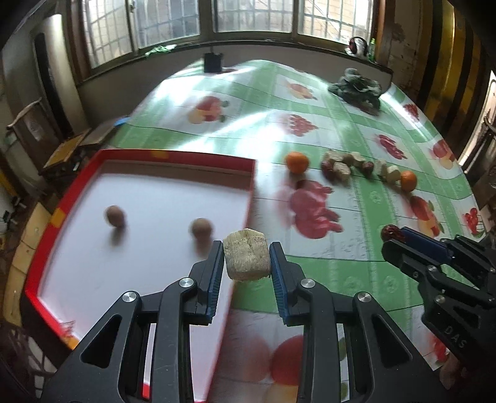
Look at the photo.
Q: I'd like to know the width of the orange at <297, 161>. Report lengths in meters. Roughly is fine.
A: around 0.03 meters
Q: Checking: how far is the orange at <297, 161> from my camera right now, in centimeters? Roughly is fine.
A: around 24 centimeters
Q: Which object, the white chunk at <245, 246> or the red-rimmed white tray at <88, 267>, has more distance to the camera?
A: the red-rimmed white tray
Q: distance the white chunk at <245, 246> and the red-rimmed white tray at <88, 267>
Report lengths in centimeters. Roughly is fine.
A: around 19 centimeters
